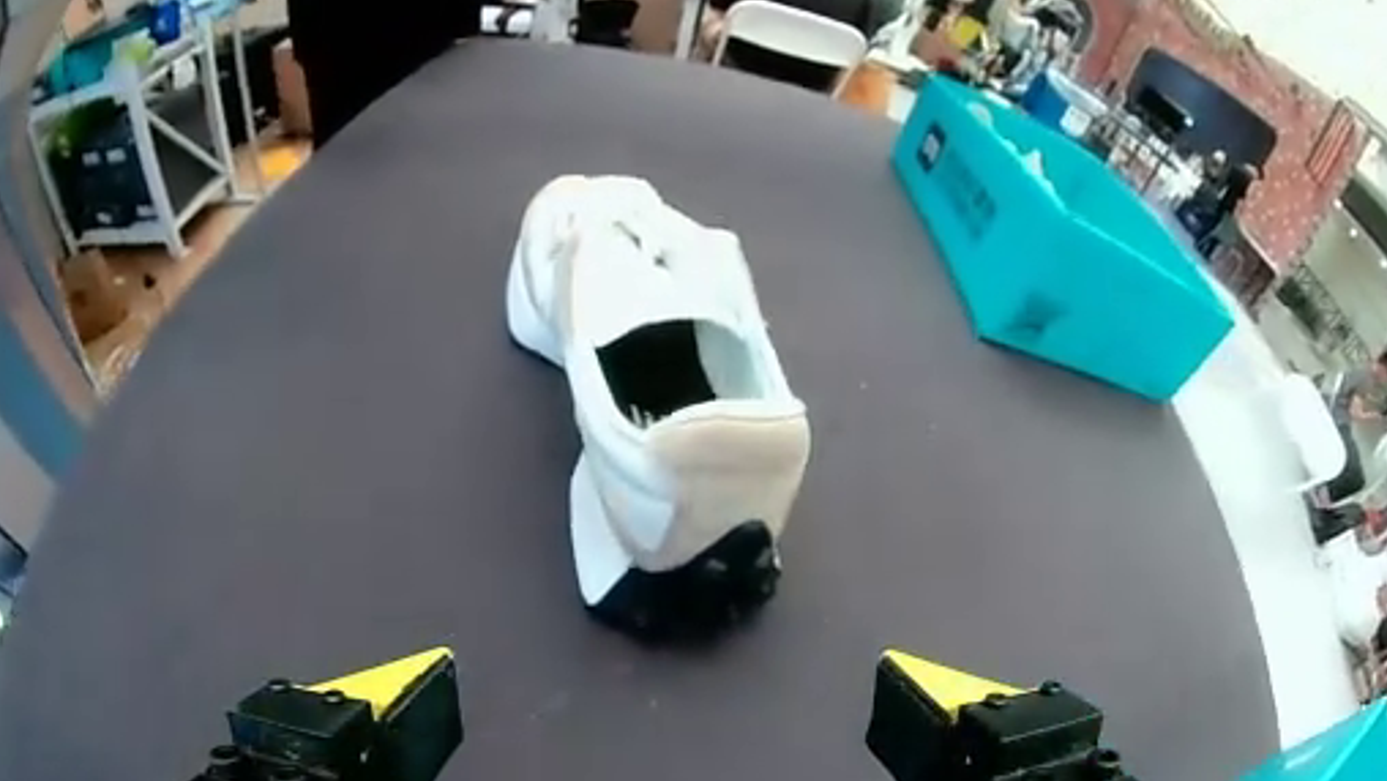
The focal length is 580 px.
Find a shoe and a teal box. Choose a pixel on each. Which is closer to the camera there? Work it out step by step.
Shoe: pixel (632, 293), depth ≈ 22.5 cm
Teal box: pixel (1068, 271), depth ≈ 36.6 cm
Comparison: 22.5 < 36.6
Closer to the camera: shoe
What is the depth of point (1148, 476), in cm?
38.8
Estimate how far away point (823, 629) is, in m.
0.26
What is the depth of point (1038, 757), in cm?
6.2
